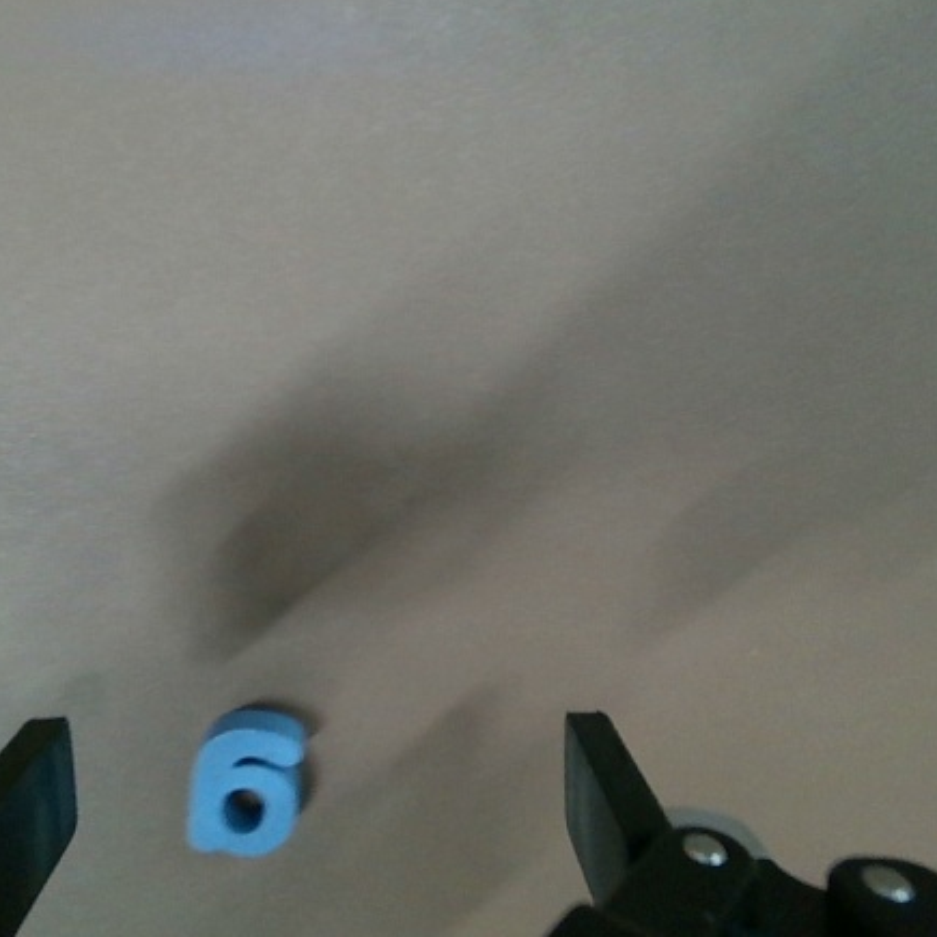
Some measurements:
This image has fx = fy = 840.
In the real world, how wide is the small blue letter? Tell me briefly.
Best guess: 24 millimeters.
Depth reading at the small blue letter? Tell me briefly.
184 millimeters, roughly.
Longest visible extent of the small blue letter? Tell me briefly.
Roughly 34 millimeters at its longest.
